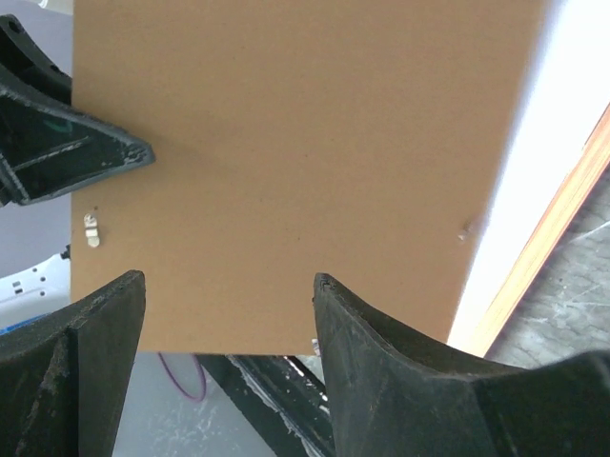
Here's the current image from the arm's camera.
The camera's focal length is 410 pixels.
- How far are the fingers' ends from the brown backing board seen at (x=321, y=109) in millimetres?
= 154
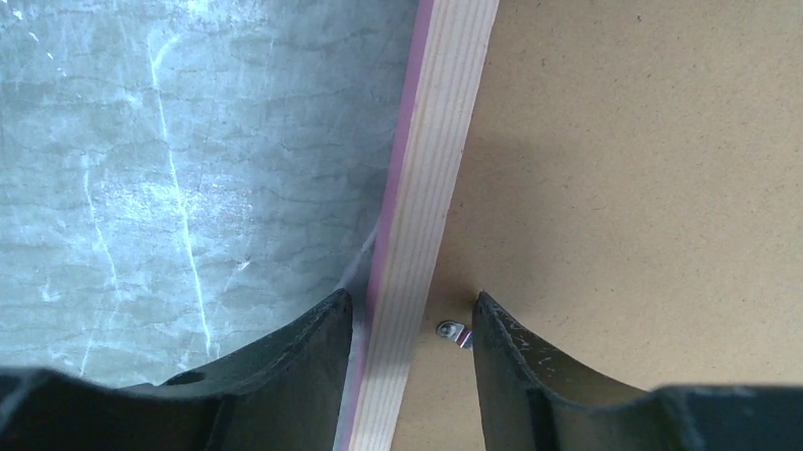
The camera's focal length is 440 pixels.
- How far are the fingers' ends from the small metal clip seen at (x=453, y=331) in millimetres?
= 23
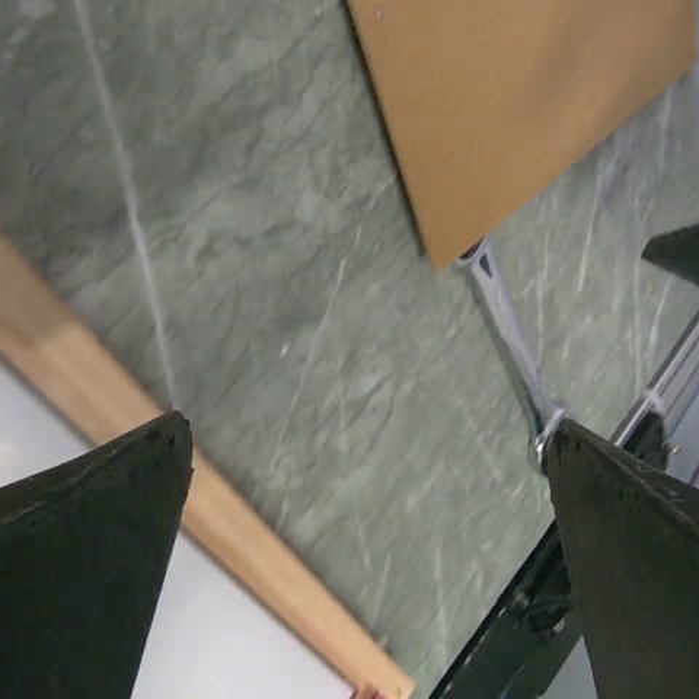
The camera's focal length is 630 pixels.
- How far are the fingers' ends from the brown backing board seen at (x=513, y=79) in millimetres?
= 223
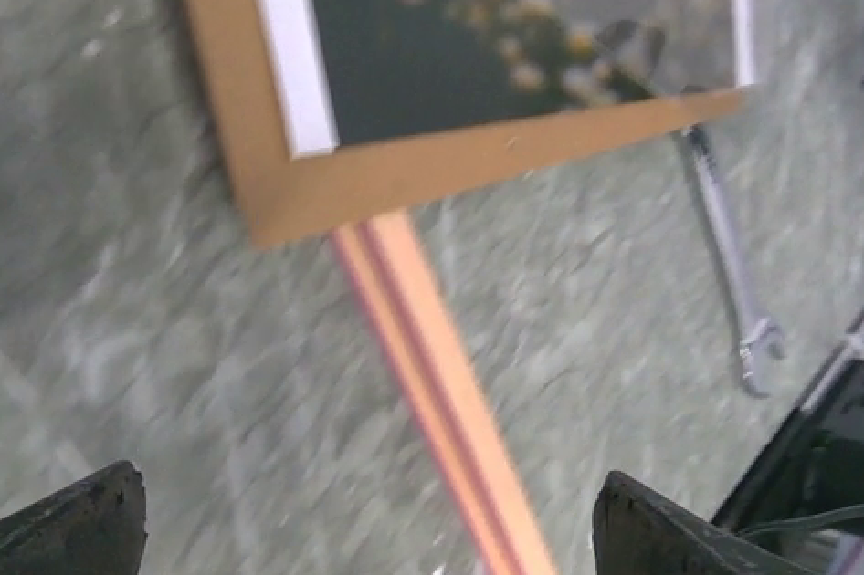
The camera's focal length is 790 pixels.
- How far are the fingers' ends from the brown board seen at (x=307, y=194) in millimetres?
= 115
